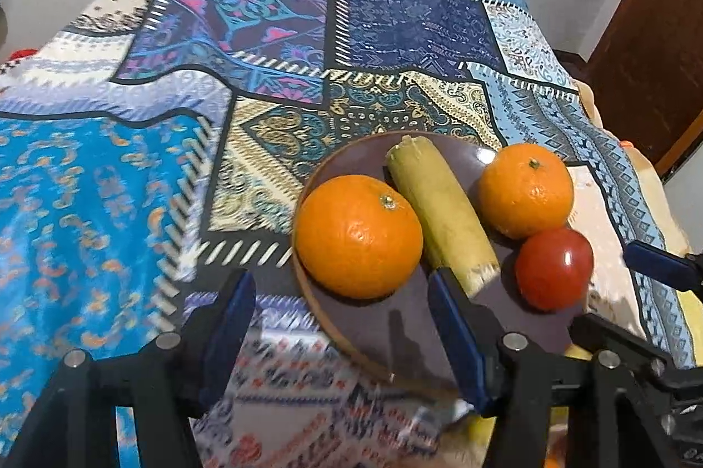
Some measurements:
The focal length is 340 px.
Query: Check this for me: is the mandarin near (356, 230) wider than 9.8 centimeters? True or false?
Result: False.
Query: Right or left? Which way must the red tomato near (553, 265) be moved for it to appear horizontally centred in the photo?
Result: Left.
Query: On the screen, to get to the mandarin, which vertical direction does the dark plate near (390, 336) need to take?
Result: Up.
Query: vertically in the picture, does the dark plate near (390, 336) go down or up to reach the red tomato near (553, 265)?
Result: Up.
